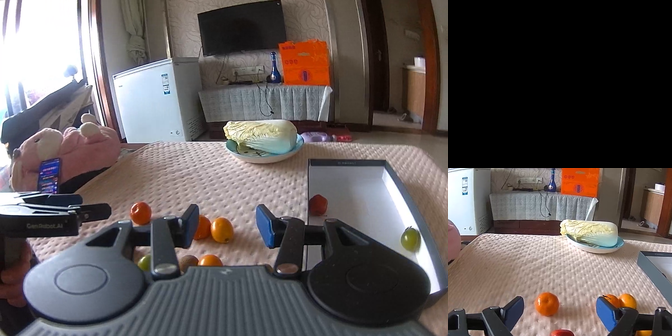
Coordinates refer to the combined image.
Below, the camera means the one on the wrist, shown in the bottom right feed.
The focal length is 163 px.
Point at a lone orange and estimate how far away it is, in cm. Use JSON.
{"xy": [546, 303], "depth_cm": 25.5}
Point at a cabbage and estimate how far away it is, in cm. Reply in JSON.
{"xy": [590, 232], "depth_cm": 51.3}
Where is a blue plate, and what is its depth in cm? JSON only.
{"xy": [620, 244], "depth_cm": 53.4}
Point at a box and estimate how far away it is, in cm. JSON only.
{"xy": [667, 286], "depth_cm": 30.6}
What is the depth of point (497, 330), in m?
0.072
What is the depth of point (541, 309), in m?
0.255
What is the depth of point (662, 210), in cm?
237.3
